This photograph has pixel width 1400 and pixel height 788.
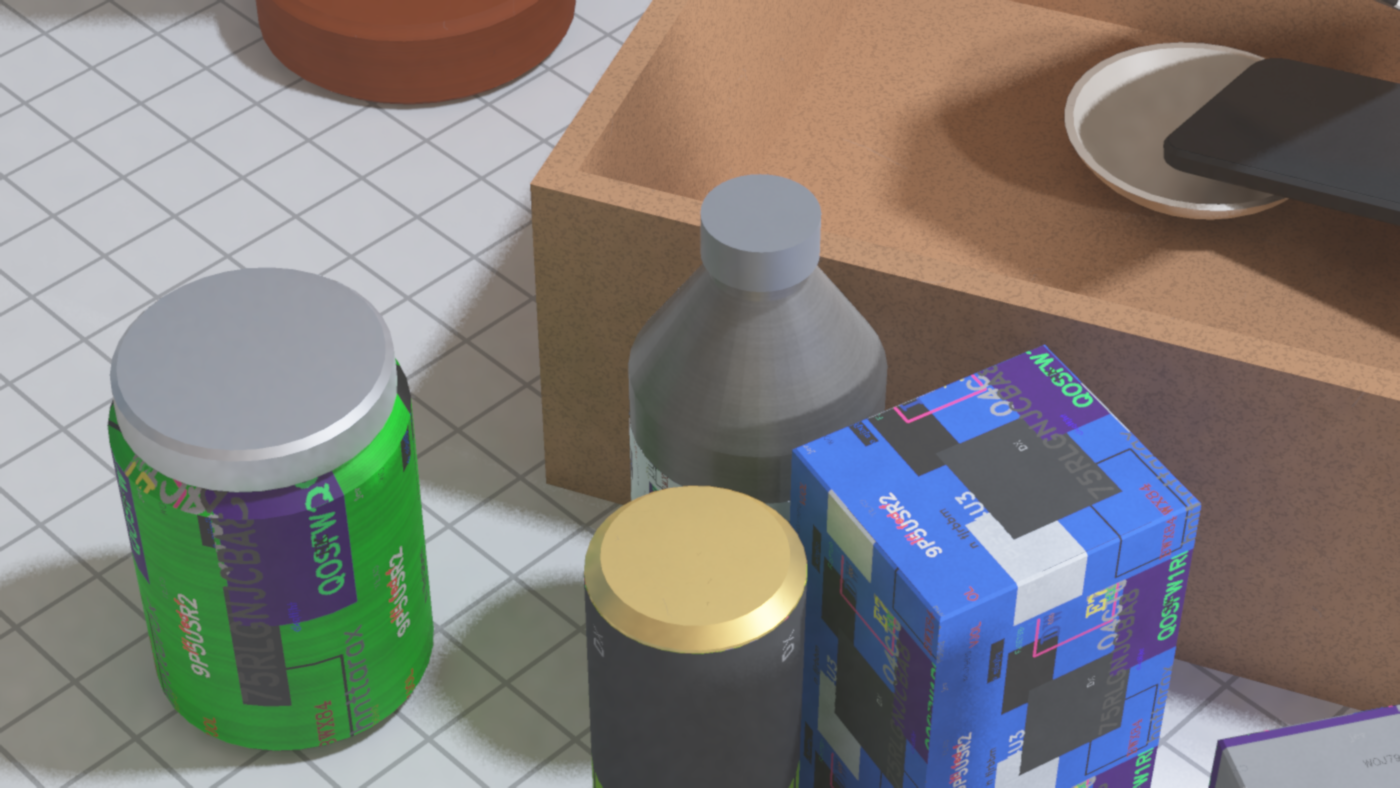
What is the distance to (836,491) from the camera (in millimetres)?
683

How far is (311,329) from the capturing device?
2.440ft

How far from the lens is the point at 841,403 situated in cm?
71.5

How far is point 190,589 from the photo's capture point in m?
0.746

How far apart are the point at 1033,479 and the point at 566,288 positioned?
179 mm

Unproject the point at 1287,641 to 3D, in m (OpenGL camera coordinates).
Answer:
(0.166, -0.070, -0.797)

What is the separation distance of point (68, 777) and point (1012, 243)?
14.20 inches

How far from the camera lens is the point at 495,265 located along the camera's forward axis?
0.943 m

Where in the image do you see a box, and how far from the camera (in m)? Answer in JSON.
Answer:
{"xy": [988, 589], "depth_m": 0.660}

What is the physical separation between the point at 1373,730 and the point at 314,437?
27.7cm

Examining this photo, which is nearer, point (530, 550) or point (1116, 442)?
point (1116, 442)

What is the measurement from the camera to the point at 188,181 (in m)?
0.975

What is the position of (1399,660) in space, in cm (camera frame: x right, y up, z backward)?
(19.5, -7.4, -78.6)

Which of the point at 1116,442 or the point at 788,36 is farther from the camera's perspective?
the point at 788,36

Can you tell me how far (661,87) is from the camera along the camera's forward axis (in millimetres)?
845

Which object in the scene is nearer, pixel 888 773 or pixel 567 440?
pixel 888 773

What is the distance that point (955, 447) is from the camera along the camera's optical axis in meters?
0.694

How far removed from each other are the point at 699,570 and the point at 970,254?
12.13 inches
